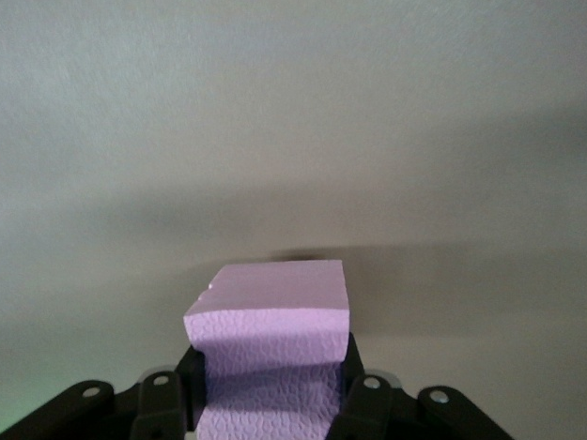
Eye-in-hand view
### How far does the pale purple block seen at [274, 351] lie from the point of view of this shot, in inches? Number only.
5.0

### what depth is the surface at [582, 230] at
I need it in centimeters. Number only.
19.2

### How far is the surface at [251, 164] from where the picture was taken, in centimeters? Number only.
20.4

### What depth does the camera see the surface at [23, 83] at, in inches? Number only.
8.1

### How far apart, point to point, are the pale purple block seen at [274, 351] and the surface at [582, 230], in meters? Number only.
0.180

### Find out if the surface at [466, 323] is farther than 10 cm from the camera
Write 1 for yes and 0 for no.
1

